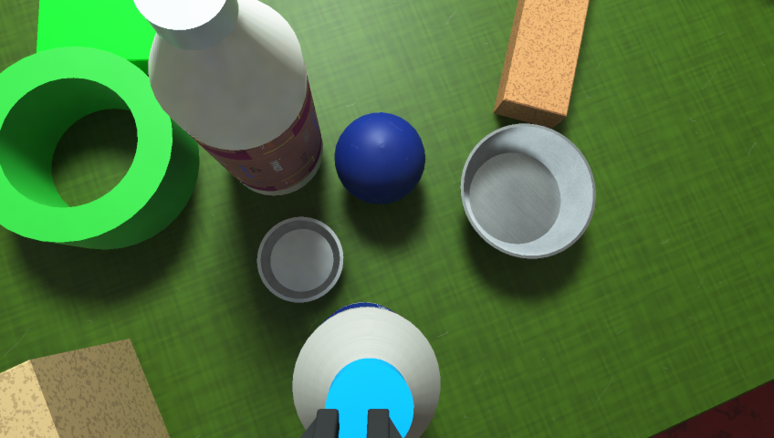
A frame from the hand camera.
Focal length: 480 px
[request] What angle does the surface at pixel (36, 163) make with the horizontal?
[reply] ~90°
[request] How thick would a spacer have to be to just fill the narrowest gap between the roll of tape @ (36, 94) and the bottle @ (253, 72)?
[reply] ~1.8 cm
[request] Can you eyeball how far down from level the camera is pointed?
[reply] ~81°
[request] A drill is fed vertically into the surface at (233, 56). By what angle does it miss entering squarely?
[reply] ~61°
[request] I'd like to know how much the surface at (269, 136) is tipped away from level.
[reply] ~90°
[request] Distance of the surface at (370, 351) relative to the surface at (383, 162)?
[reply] ~12.1 cm
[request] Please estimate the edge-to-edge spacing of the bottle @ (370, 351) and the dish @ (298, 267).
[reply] ~1.3 cm
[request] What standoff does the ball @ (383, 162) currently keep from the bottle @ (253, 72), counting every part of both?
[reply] ~1.1 cm
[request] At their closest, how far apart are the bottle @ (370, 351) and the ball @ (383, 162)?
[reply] ~6.1 cm
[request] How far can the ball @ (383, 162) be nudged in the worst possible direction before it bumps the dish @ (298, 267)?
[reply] ~2.6 cm
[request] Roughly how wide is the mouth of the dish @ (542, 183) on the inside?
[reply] ~8.2 cm
